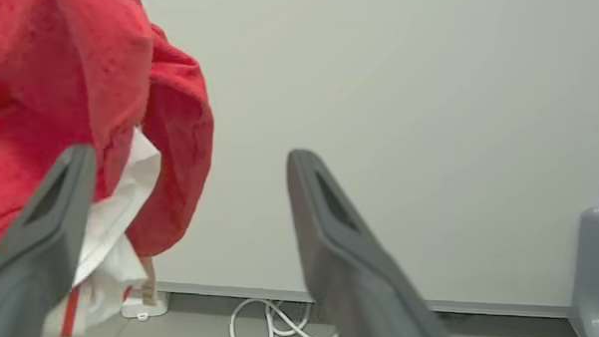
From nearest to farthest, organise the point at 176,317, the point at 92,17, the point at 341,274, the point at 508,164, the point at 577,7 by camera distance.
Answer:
the point at 341,274 → the point at 92,17 → the point at 577,7 → the point at 508,164 → the point at 176,317

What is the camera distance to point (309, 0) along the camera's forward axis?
2.176ft

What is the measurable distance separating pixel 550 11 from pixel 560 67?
7.1 centimetres

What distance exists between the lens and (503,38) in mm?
659

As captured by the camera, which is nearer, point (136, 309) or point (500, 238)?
point (500, 238)

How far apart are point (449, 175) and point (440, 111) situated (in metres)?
0.10

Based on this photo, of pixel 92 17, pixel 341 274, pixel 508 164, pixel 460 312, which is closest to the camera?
pixel 341 274

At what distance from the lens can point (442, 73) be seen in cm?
68.6

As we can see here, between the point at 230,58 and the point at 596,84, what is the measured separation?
46.6 cm

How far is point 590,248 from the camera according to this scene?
2.502ft

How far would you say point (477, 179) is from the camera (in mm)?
743

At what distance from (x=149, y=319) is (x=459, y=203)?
592 millimetres

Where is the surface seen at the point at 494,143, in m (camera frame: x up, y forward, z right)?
(0.036, 0.717, 0.255)

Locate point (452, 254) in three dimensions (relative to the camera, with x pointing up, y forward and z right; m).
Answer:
(-0.127, 0.797, 0.222)

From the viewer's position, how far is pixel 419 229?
786 mm

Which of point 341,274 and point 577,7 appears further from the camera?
point 577,7

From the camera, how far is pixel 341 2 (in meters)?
0.66

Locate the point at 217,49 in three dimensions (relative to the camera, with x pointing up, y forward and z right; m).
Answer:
(0.175, 0.704, -0.120)

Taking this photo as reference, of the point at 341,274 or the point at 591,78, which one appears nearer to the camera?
the point at 341,274

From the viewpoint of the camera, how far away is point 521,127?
705mm

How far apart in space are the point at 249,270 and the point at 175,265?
0.448 feet

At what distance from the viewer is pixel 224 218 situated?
825 mm

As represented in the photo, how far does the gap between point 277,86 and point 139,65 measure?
613 mm
